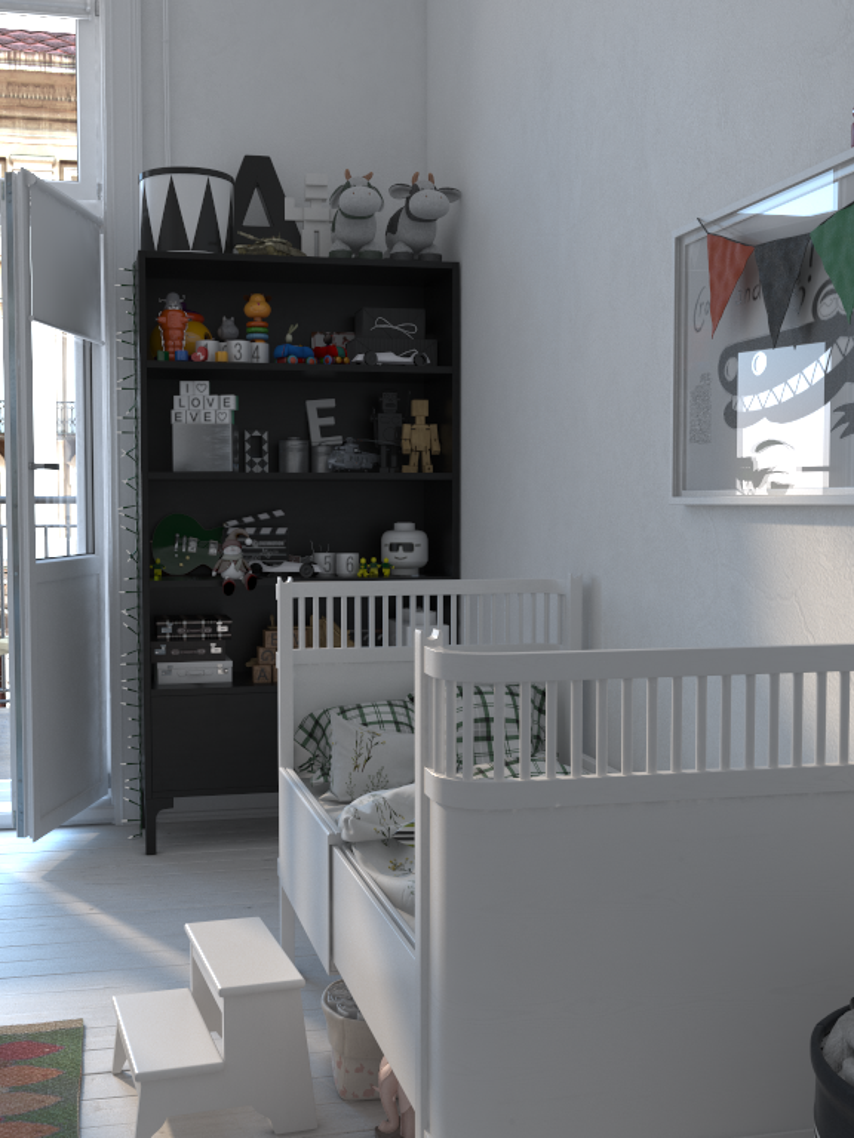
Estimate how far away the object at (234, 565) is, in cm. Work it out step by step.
Edge pixels: (230, 528), (248, 590)
Real span ≈ 17.9 cm
Apparent span = √((248 - 230)² + (590 - 528)²) = 65 px
Focal length ≈ 1310 px
Distance = focal length · real span / apparent span = 1310 · 17.9 / 65 = 360.8 cm
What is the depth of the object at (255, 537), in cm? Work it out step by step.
Edge pixels: (265, 510), (277, 572)
Real span ≈ 19.0 cm
Apparent span = √((277 - 265)² + (572 - 510)²) = 63 px
Distance = focal length · real span / apparent span = 1310 · 19.0 / 63 = 395.1 cm
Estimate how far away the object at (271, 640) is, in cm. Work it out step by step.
Edge pixels: (258, 646), (354, 646)
Real span ≈ 29.1 cm
Apparent span = 354 - 258 = 96 px
Distance = focal length · real span / apparent span = 1310 · 29.1 / 96 = 397.1 cm
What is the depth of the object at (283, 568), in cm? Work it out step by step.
Edge pixels: (247, 567), (330, 570)
Real span ≈ 24.5 cm
Apparent span = √((330 - 247)² + (570 - 567)²) = 83 px
Distance = focal length · real span / apparent span = 1310 · 24.5 / 83 = 386.7 cm
